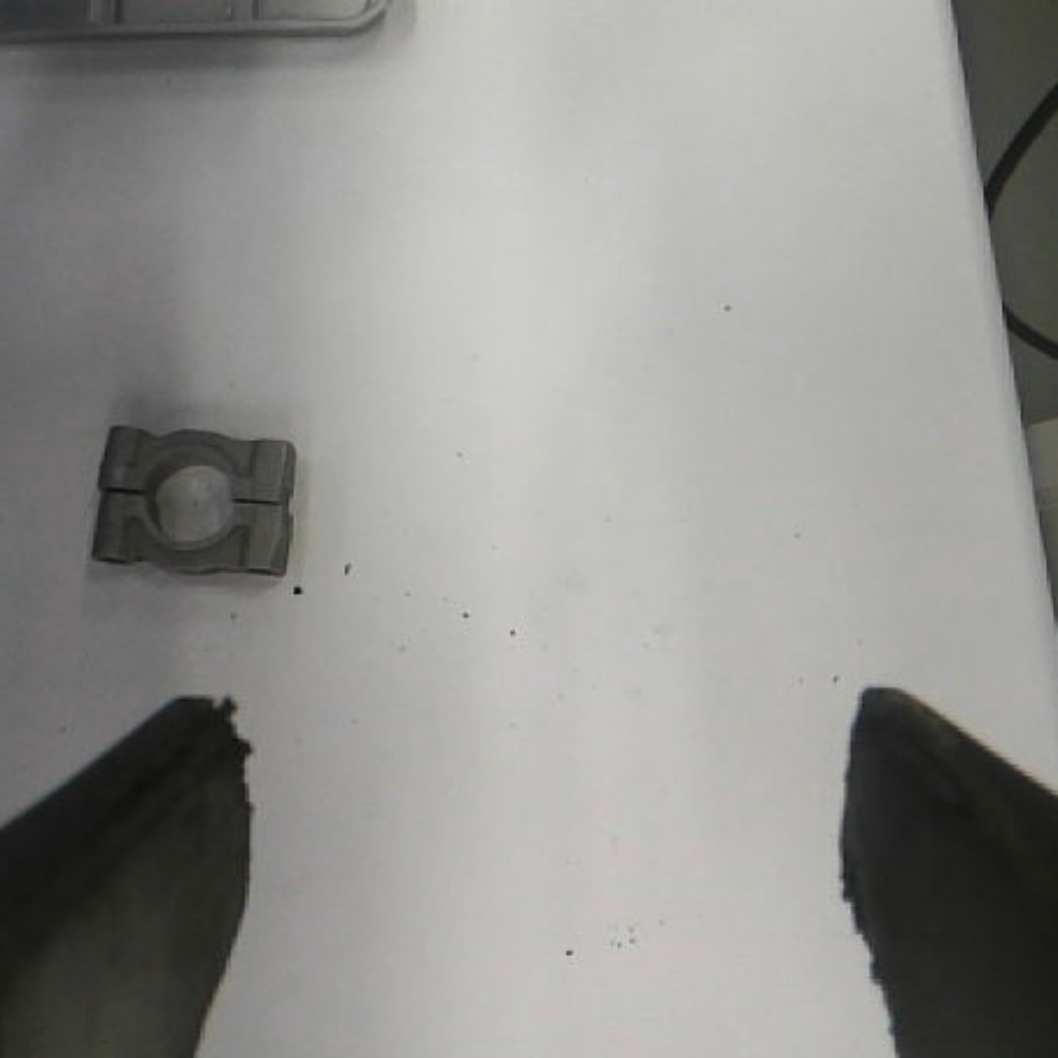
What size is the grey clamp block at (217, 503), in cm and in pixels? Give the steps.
True span ≈ 5.1 cm
Edge pixels: (104, 495), (288, 509)
Apparent span = √((288 − 104)² + (509 − 495)²) = 185 px
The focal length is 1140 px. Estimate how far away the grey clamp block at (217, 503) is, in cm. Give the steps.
Distance = focal length × true span / apparent span = 1140 × 5.1 / 185 = 31.4 cm
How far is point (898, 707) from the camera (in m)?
0.108
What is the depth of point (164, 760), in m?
0.098
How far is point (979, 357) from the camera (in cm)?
34.0
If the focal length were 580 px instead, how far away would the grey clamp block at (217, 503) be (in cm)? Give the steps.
Distance = focal length × true span / apparent span = 580 × 5.1 / 185 = 16.0 cm
